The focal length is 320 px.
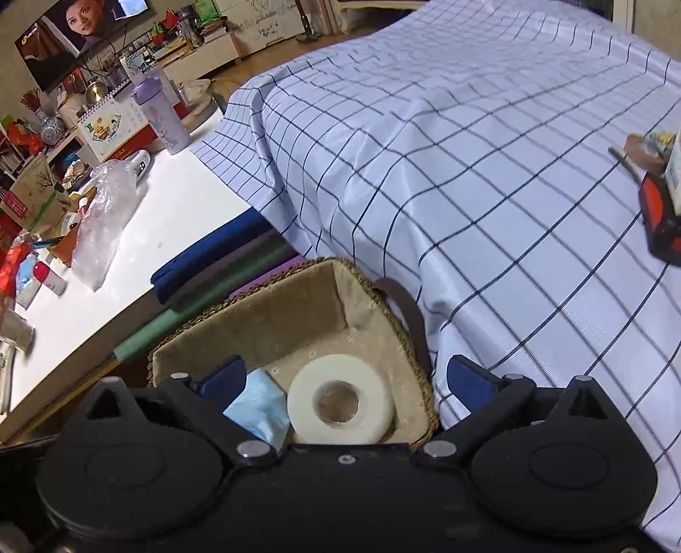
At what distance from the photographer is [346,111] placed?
31.6 centimetres

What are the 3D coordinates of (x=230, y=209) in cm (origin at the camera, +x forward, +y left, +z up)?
(41.0, 16.4, 9.8)

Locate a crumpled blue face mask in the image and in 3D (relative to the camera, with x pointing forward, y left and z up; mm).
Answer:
[259,408], at (282, 86, -124)

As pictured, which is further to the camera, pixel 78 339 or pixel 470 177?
pixel 78 339

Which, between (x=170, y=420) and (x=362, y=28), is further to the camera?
(x=362, y=28)

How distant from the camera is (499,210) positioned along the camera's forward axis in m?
0.197

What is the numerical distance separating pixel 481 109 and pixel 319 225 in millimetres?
211

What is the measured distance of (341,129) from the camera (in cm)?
30.1

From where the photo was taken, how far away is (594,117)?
215 millimetres

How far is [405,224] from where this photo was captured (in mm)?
210

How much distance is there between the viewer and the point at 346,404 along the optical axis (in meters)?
0.291

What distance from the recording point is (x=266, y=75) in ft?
1.451

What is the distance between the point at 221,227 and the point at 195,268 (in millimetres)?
64

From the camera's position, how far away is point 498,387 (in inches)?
3.41

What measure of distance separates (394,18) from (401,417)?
92.69 inches

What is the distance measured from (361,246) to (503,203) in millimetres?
117

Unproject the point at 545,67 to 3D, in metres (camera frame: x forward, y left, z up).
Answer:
(0.296, -0.265, 0.288)

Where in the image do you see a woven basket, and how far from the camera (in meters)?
(297, 297), 0.299 meters

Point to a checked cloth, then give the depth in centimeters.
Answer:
(468,169), 22.1 centimeters

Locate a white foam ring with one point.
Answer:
[340, 400]

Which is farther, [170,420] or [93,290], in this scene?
[93,290]
